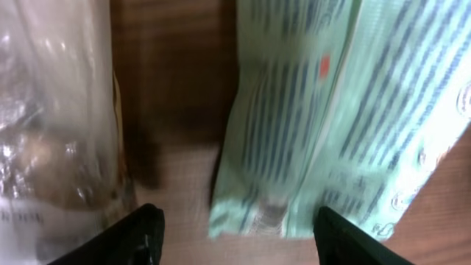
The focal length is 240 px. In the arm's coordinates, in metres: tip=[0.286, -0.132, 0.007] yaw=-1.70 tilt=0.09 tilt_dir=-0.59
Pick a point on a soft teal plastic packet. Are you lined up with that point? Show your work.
Soft teal plastic packet: at (350, 114)
Spot straight below the gripper: (233, 213)
Offset right in the image: about 0.034 m
Offset up in the image: about 0.046 m
Image right, in the arm's axes = (cos(yaw), sin(yaw)) = (cos(-1.70), sin(-1.70)) = (-0.129, -0.992)
Image up, in the arm's axes = (-sin(yaw), cos(yaw)) = (0.992, -0.129)
Move = offset right * image right + offset up * image up = 0.034 * (-0.129, -0.992) + 0.046 * (0.992, -0.129) = (0.041, -0.040) m
New position = tip + move = (0.286, -0.132) + (0.041, -0.040) = (0.327, -0.172) m
Distance to move = sqrt(0.041^2 + (-0.040)^2) = 0.057 m
Lined up (within 0.02 m)? 0.057 >= 0.02, so no
